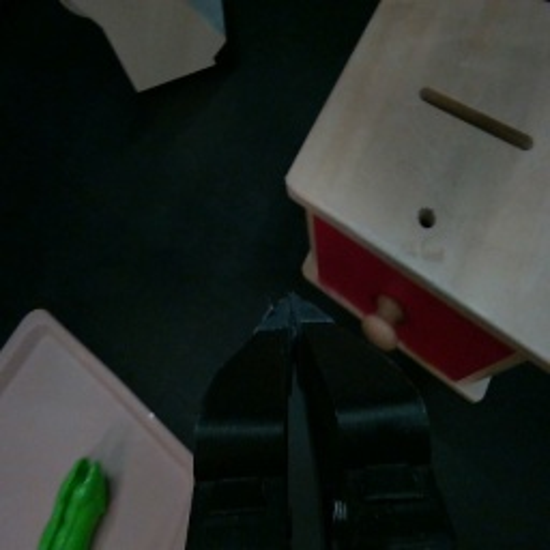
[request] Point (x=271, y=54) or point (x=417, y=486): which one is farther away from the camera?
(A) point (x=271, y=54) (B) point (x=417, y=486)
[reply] (A) point (x=271, y=54)
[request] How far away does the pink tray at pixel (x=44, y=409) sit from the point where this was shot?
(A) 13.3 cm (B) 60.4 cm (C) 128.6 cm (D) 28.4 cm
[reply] (D) 28.4 cm
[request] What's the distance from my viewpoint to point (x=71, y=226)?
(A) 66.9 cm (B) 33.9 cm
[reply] (B) 33.9 cm
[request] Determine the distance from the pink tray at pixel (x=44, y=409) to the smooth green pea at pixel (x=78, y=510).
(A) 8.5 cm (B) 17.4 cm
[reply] (A) 8.5 cm
